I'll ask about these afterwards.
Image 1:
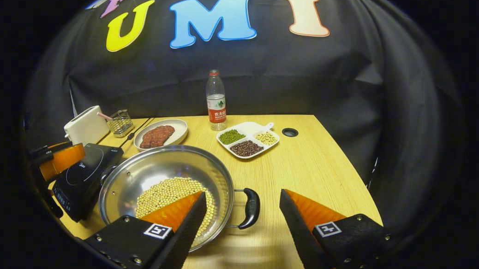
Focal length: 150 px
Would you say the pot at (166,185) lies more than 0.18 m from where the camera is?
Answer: yes
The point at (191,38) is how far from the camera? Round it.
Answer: about 0.44 m
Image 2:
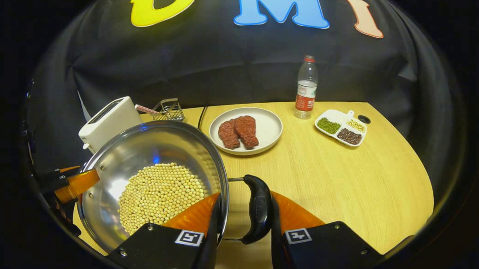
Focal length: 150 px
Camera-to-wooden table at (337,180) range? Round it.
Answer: about 0.26 m
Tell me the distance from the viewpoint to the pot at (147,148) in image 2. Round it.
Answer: about 0.23 m
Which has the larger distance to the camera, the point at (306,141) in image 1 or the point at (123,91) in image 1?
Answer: the point at (123,91) in image 1
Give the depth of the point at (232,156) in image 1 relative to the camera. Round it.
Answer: about 0.39 m
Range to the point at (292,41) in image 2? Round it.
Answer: about 0.40 m
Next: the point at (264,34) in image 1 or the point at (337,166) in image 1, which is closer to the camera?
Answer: the point at (337,166) in image 1
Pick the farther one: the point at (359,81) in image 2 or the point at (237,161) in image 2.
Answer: the point at (359,81) in image 2
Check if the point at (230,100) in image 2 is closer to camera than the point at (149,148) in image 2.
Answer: no
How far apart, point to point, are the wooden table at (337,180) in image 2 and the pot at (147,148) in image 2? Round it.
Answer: about 0.39 m
